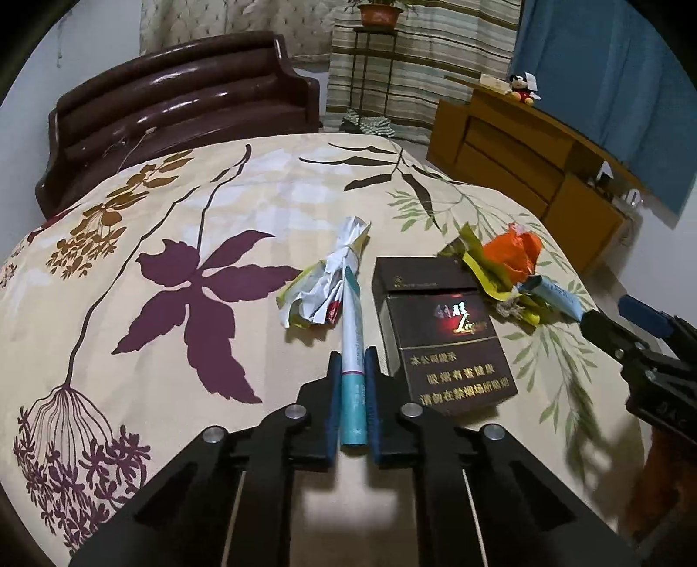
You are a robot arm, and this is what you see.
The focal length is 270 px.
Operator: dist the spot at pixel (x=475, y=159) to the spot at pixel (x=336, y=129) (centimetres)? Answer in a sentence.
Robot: The distance is about 115.4 centimeters.
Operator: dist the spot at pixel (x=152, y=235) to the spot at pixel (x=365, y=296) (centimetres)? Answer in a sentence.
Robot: The distance is about 18.2 centimeters.
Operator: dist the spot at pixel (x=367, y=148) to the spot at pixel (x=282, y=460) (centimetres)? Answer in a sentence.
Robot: The distance is about 37.5 centimeters.
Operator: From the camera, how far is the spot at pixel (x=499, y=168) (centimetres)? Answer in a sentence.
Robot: The depth is 118.2 centimeters.
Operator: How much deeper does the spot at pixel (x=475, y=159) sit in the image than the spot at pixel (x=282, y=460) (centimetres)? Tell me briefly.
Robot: Close to 126.4 centimeters.
